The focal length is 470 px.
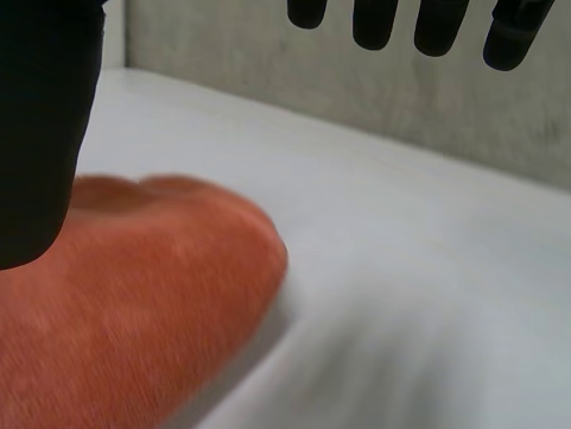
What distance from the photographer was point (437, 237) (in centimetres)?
42.5

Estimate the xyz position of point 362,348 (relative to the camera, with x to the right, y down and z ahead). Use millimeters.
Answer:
(46, 79, 277)

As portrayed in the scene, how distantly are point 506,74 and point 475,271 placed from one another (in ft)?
1.16

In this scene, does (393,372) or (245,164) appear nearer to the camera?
(393,372)

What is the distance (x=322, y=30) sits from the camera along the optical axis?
72.0 centimetres

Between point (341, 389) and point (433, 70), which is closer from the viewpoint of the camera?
point (341, 389)

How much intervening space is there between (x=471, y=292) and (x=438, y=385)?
110 millimetres

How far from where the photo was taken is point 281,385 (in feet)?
0.80

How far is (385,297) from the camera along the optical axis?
0.33 metres

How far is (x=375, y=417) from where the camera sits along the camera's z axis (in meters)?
0.23

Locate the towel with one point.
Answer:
(67, 326)

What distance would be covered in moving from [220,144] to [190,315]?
14.62 inches

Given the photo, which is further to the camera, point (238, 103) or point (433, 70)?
point (238, 103)

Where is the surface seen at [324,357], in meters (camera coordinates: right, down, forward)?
(0.022, 0.081, 0.266)

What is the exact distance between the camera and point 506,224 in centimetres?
47.7

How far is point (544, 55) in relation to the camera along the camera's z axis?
22.83 inches

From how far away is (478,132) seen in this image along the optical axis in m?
0.65

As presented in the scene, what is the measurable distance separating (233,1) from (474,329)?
680 millimetres
